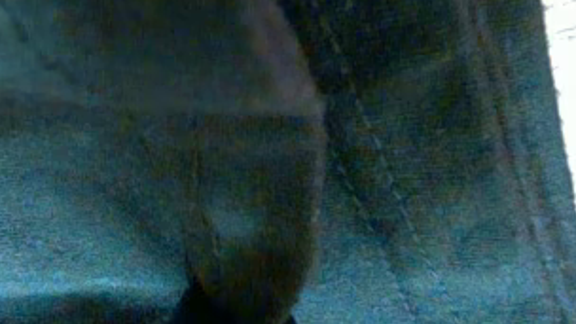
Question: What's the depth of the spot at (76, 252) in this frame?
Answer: 3.7 inches

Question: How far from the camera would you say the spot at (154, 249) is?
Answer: 3.6 inches

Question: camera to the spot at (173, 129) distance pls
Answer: 3.0 inches

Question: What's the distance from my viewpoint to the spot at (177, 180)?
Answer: 3.2 inches

